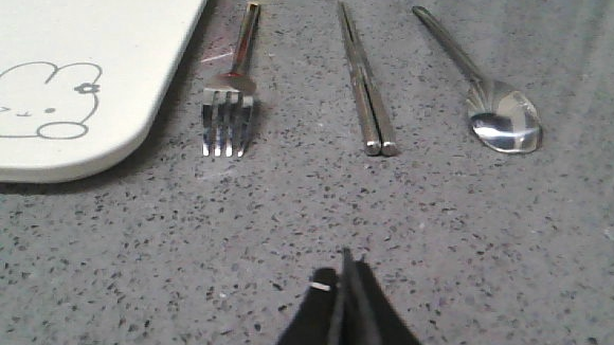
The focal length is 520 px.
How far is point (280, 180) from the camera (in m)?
0.214
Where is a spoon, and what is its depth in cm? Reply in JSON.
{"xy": [504, 122], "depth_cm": 24.8}
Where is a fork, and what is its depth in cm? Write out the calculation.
Location: (229, 91)
Edge pixels: (212, 77), (252, 81)
Size in the image = √((252 - 212)² + (81 - 77)²) = 40 px
Physical size ≈ 2.0 cm
Distance from the camera = focal length × physical size / size in the image = 520 × 2.0 / 40 = 26.0 cm
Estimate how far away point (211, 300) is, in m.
0.164
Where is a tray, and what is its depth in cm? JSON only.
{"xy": [97, 24], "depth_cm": 31.9}
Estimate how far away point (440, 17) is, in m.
0.378
